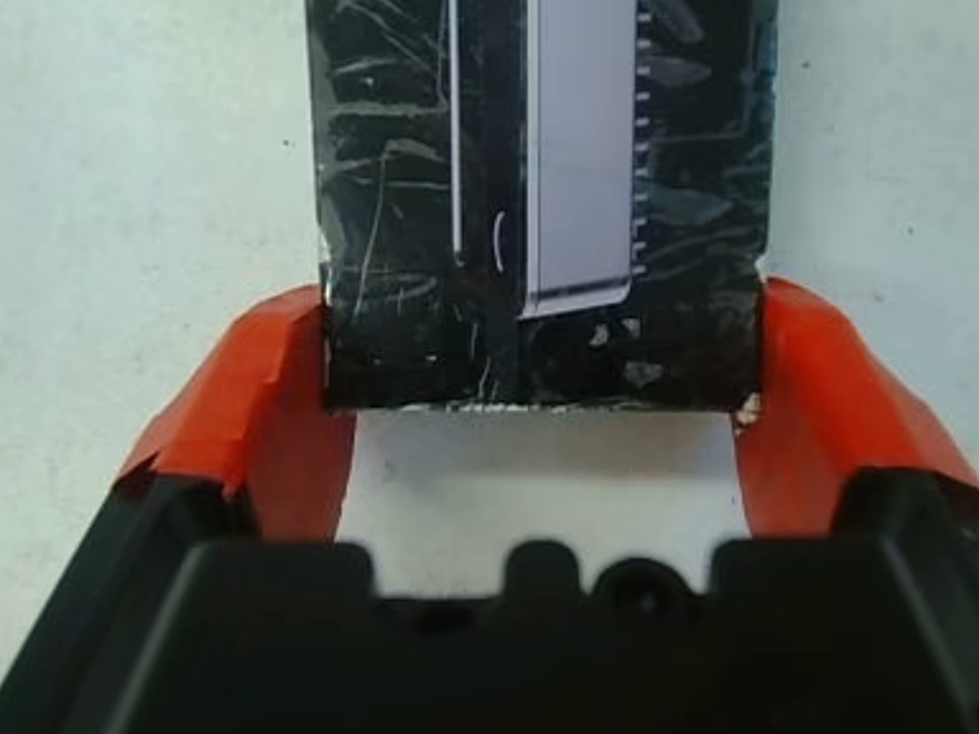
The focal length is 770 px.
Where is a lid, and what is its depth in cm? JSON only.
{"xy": [539, 39], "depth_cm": 9.6}
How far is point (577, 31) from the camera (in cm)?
9.6
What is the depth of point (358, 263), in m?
0.101
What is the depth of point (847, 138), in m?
0.128
